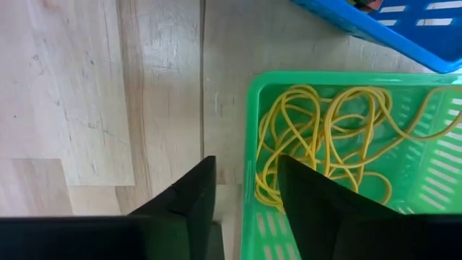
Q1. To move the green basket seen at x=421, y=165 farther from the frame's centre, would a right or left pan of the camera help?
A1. Left.

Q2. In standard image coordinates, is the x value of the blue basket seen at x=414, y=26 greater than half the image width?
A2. Yes.

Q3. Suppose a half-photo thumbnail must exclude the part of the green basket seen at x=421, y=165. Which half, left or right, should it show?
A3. Left.

